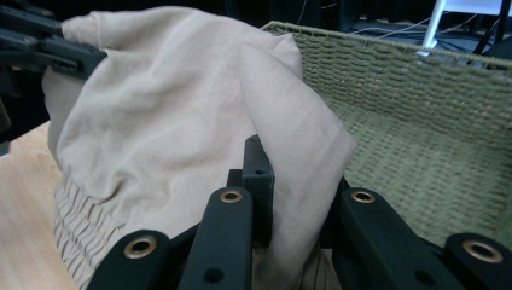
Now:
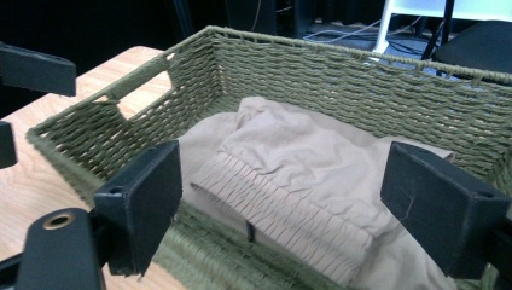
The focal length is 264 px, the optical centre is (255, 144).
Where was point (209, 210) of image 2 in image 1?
hidden
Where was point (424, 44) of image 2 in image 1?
[476, 43]
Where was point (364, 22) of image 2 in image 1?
[411, 20]
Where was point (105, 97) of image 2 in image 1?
hidden
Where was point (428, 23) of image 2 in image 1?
[483, 21]
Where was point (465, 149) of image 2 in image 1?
[496, 133]
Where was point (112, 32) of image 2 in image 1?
hidden
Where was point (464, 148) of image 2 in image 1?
[495, 132]
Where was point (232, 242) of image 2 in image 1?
hidden
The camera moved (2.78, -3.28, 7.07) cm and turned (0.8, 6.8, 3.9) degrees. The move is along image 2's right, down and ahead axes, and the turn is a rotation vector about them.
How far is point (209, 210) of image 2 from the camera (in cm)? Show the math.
Same point in image 1: hidden, so can't triangulate
Depth ≈ 29.0 cm
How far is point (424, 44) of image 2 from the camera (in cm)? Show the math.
Same point in image 1: (476, 43)
Lens distortion: small
Corrected for the turn = (476, 43) rotated by (-0.8, -6.8, -3.9) degrees = (420, 43)
Shift in x = 420 − 424 = -4 px, too small to triangulate
Depth ≈ 170.2 cm
